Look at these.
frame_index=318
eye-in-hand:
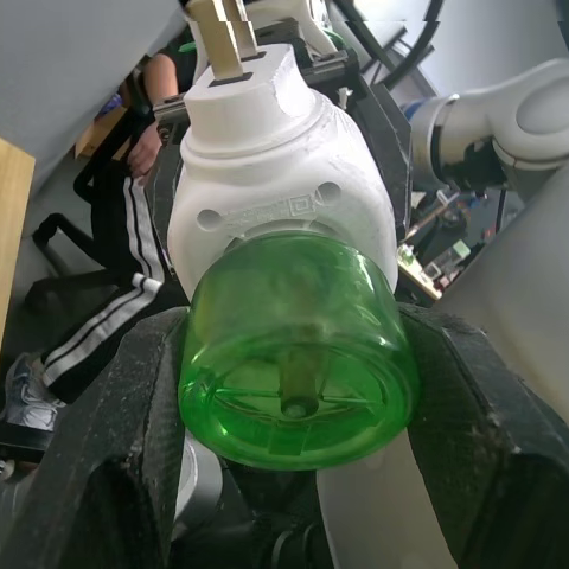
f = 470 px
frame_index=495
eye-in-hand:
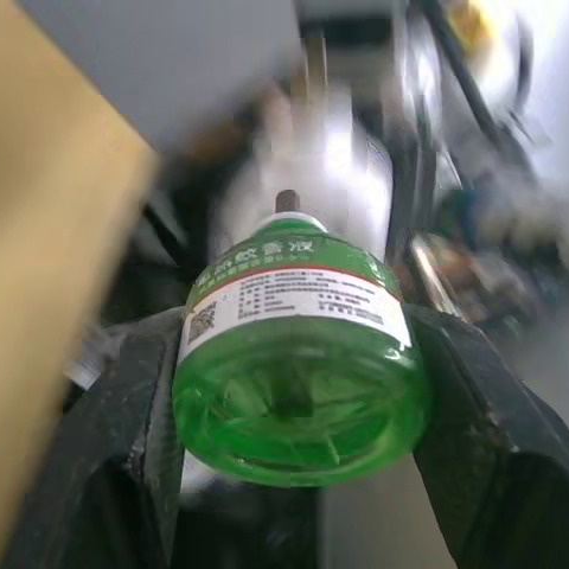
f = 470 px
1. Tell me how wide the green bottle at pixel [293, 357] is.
4.6 cm
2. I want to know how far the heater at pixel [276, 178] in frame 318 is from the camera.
9.6 cm
